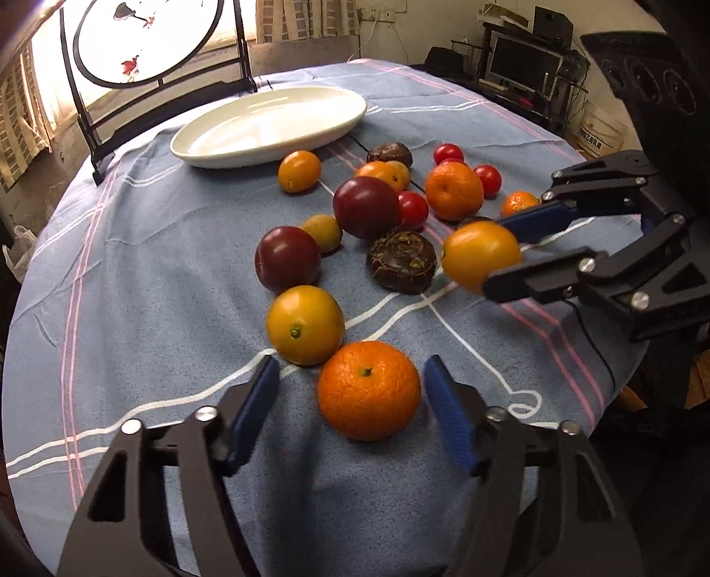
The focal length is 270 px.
The range from the camera to the smooth yellow-orange fruit at pixel x=482, y=255 is 10.9 centimetres.
Of the surface at x=215, y=247 and the bright mandarin at pixel x=368, y=390, nearest the camera position is the bright mandarin at pixel x=368, y=390.
The picture puts the surface at x=553, y=373 at a depth of 11.4 centimetres.
Comparing how far the surface at x=161, y=238 and the surface at x=441, y=451 are from the camera, the farther is the surface at x=161, y=238.
The camera sees the surface at x=258, y=274 at a depth of 14.6 centimetres.
